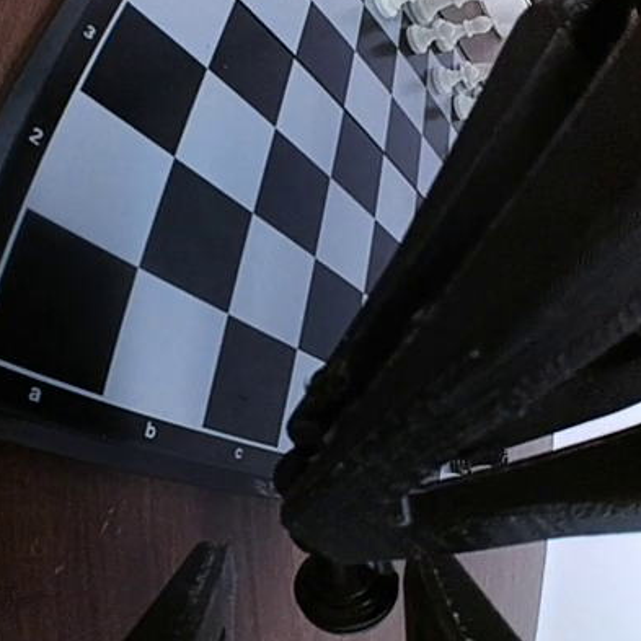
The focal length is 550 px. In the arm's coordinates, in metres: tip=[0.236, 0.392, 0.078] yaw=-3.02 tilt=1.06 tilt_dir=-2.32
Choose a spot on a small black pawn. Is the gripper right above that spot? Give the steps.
Small black pawn: at (344, 599)
Where the gripper would land: (320, 568)
Gap right in the image ≈ -0.004 m
Gap up in the image ≈ -0.002 m
Image right, in the arm's axes = (cos(yaw), sin(yaw)) = (cos(-3.02), sin(-3.02)) = (-0.993, -0.121)
Image up, in the arm's axes = (-sin(yaw), cos(yaw)) = (0.121, -0.993)
Move = gap right × image right + gap up × image up = -0.004 × (-0.993, -0.121) + (-0.002) × (0.121, -0.993) = (0.004, 0.002) m
Goal = tip + move = (0.236, 0.392) + (0.004, 0.002) = (0.240, 0.394) m
Distance to move = √(0.004² + 0.002²) = 0.004 m
Lined up (within 0.02 m)? 0.004 < 0.02, so yes
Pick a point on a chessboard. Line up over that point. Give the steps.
Chessboard: at (222, 139)
Where the gripper would land: (320, 568)
Gap right in the image ≈ 0.020 m, after correcting for the viewing angle (in raw pixels, the point is left of the landing spot)
Gap up in the image ≈ 0.103 m
Image right, in the arm's axes = (cos(yaw), sin(yaw)) = (cos(-3.02), sin(-3.02)) = (-0.993, -0.121)
Image up, in the arm's axes = (-sin(yaw), cos(yaw)) = (0.121, -0.993)
Move = gap right × image right + gap up × image up = 0.020 × (-0.993, -0.121) + 0.103 × (0.121, -0.993) = (-0.007, -0.105) m
Goal = tip + move = (0.236, 0.392) + (-0.007, -0.105) = (0.229, 0.287) m
Distance to move = √((-0.007)² + (-0.105)²) = 0.105 m
Lined up to begin with (within 0.02 m)? 0.105 ≥ 0.02, so no
